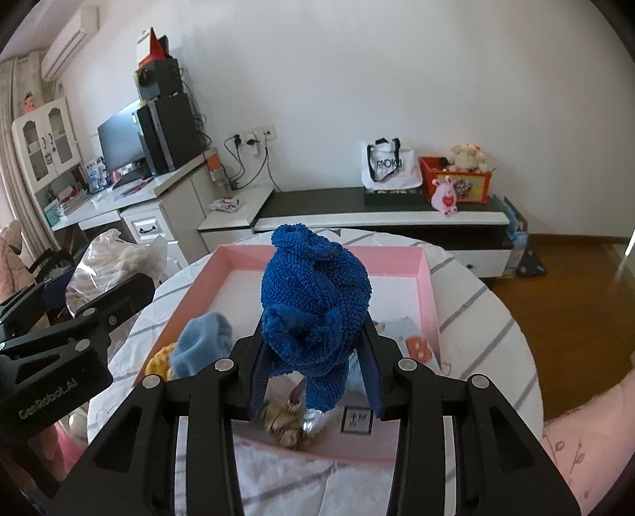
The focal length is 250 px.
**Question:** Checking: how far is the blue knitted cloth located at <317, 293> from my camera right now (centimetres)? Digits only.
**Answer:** 9.2

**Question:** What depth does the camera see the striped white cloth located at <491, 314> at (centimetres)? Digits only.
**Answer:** 23.2

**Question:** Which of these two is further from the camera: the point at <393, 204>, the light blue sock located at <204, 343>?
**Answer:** point at <393, 204>

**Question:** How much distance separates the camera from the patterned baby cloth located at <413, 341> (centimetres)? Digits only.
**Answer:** 14.9

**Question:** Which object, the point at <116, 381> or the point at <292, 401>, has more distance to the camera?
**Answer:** point at <116, 381>

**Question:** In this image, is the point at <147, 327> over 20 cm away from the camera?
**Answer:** yep

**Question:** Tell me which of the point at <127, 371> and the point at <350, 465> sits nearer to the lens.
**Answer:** point at <350, 465>

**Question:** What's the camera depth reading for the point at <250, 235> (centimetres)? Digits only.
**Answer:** 110.9

